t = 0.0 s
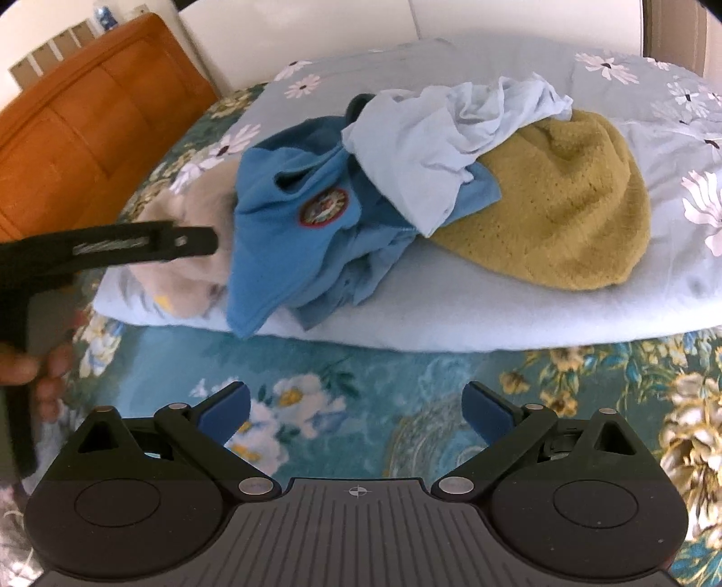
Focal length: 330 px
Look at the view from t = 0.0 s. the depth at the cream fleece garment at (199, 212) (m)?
0.381 m
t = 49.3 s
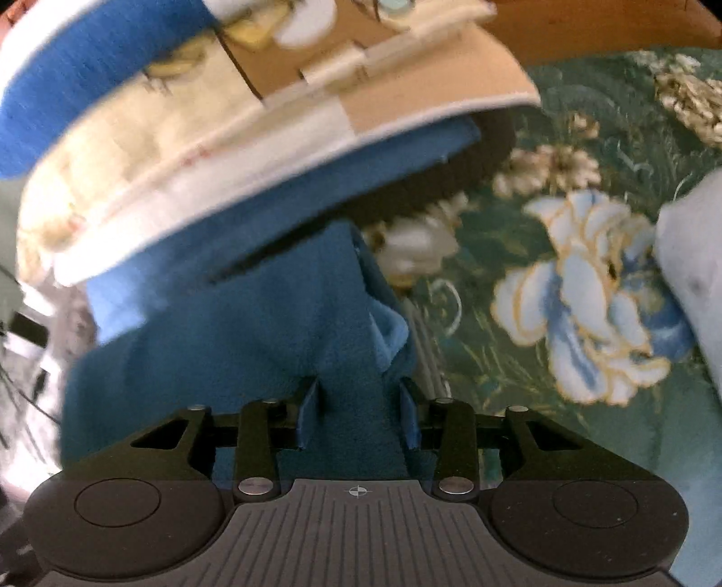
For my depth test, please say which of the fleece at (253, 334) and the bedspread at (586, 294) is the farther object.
the bedspread
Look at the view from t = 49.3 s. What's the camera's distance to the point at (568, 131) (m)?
0.298 m
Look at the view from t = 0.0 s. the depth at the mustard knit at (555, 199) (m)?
0.315 m
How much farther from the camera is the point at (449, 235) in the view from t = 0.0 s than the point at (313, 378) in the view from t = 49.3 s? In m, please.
0.241 m
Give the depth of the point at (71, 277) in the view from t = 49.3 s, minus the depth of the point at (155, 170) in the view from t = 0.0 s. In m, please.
-0.755 m
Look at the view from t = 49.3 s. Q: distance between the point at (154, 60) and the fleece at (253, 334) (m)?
0.185 m
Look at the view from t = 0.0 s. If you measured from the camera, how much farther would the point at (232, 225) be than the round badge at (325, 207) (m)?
0.073 m
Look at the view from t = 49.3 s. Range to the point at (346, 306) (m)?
0.150 m
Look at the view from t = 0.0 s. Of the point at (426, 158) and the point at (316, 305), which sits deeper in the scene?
the point at (316, 305)
